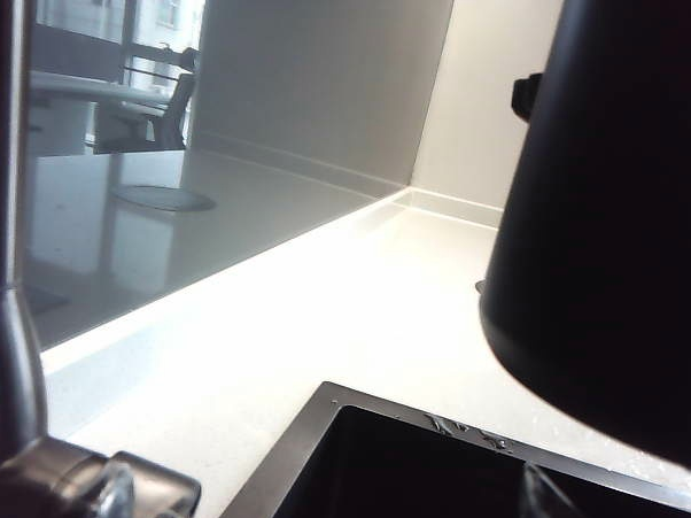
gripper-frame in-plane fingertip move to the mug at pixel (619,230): 5 cm to the right / 4 cm up.
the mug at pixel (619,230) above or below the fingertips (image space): Above.
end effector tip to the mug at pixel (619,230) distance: 7 cm.
